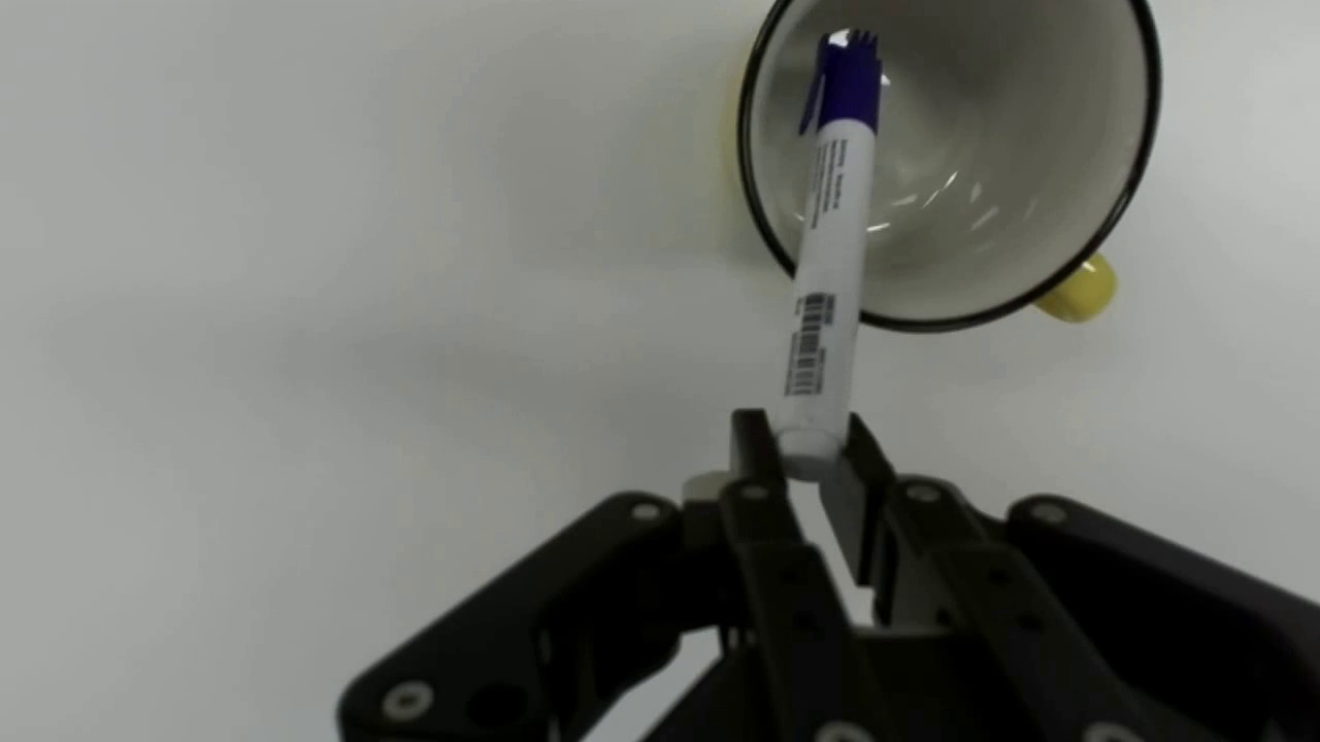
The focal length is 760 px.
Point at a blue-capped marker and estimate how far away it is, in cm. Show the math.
Position in the image: (809, 415)
Endpoints: (800, 252), (863, 258)
Size in the image = √((863 − 800)² + (258 − 252)²) = 63 px
Actual size ≈ 1.4 cm
Depth = focal length × actual size / size in the image = 760 × 1.4 / 63 = 16.9 cm
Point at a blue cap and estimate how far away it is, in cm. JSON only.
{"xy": [846, 80], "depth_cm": 19.1}
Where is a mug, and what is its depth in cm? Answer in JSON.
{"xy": [1019, 86], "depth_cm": 21.9}
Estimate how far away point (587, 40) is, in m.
0.24
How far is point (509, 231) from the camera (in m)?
0.26
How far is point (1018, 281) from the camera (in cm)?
19.7
